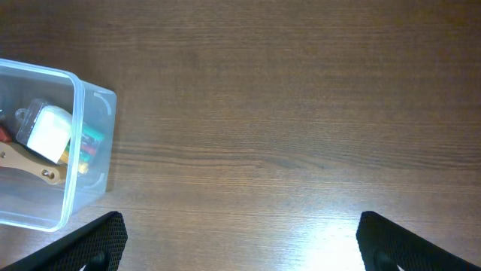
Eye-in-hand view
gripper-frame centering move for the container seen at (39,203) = left by 0.315 m, down by 0.186 m
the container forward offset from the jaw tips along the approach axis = 0.228 m
